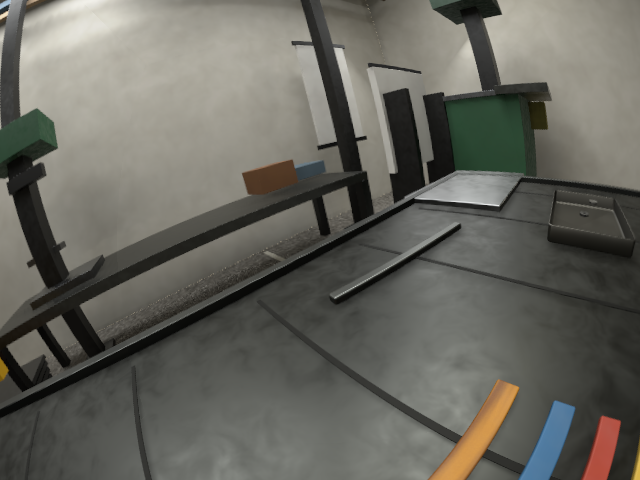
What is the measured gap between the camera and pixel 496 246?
498 millimetres

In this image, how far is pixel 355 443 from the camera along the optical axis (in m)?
0.21

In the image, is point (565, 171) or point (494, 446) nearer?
point (494, 446)

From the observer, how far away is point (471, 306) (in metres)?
0.36

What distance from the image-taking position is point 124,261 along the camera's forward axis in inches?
56.89

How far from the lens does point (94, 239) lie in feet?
6.58

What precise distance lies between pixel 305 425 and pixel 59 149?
3.21m

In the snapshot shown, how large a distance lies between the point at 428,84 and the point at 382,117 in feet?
9.22

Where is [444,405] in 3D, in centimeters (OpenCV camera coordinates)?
(14.0, 18.6, 22.6)

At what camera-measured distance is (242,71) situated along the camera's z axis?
2667mm

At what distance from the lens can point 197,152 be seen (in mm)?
2579

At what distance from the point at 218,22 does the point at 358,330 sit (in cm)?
373.8

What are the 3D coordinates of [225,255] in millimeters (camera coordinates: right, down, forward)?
(-1148, 188, 2994)

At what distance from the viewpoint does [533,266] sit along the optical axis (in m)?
0.39

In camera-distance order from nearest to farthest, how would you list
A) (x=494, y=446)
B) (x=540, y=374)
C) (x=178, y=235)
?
(x=494, y=446), (x=540, y=374), (x=178, y=235)

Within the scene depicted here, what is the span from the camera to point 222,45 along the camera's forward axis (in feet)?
7.94

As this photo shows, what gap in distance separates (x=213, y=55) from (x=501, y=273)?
3.46 meters

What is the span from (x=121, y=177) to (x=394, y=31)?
4992 millimetres

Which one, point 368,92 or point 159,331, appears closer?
point 159,331

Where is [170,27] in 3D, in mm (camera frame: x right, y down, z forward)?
(-1782, -2533, 1964)

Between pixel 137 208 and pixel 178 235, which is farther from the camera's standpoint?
pixel 137 208

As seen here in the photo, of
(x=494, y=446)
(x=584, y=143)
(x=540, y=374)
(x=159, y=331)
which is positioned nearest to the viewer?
(x=494, y=446)

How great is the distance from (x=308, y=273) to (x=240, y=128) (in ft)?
9.19
